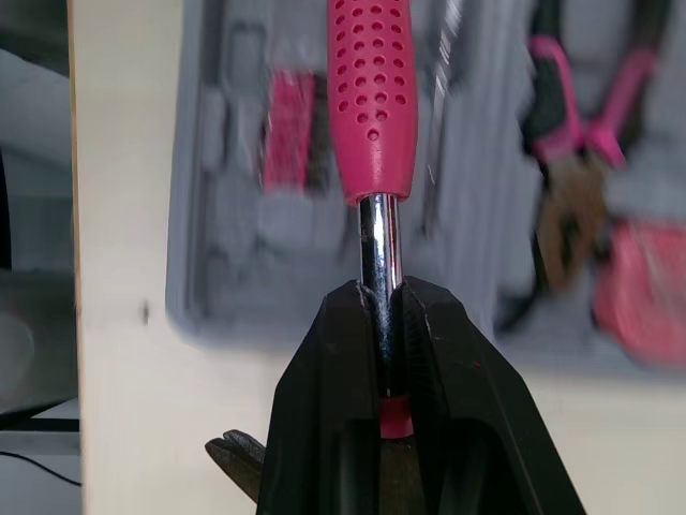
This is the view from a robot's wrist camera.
point (x=83, y=34) depth (cm): 17.0
point (x=496, y=281) to point (x=226, y=292) straight line (cm): 10.7
point (x=489, y=283) depth (from camera) (cm): 16.3
point (x=548, y=69) camera distance (cm): 16.0
estimated depth of point (x=481, y=86) (cm): 15.8
depth reading for point (x=124, y=285) (cm): 17.6
